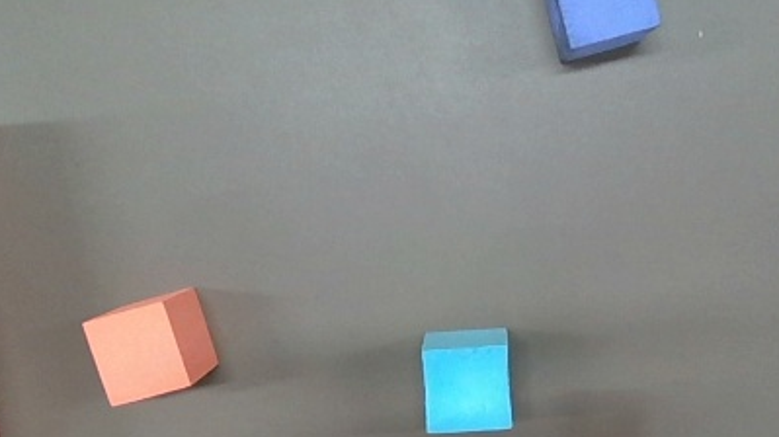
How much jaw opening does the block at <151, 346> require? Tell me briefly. roughly 79 mm
